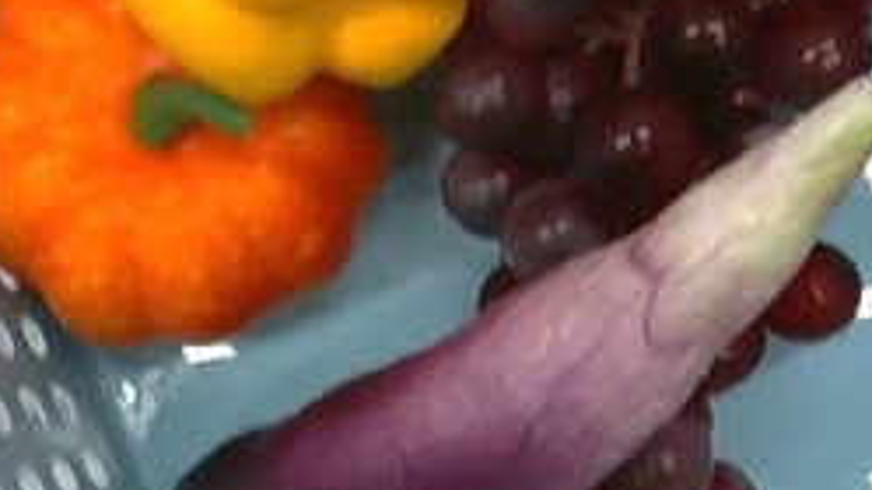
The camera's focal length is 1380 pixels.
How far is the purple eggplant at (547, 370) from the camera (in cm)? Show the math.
Real size ≈ 3.4 cm
Endpoints: (504, 294), (607, 473)
Size in the image = √((607 - 504)² + (473 - 294)²) = 207 px
Depth = focal length · real size / size in the image = 1380 · 3.4 / 207 = 22.7 cm
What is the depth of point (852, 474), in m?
0.298
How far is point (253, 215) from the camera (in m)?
0.246
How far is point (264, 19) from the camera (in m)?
0.209
